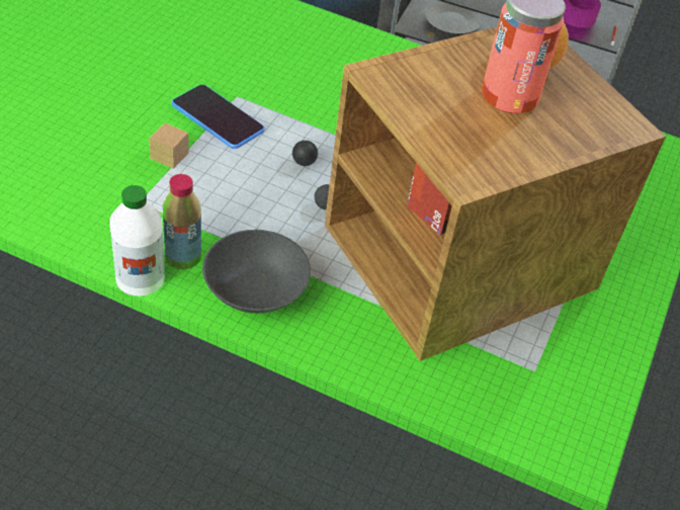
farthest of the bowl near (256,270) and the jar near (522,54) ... The bowl.
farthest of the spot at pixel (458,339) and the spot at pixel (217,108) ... The spot at pixel (217,108).
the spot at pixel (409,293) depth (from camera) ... 1.35 meters.
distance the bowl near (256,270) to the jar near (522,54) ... 0.47 meters.
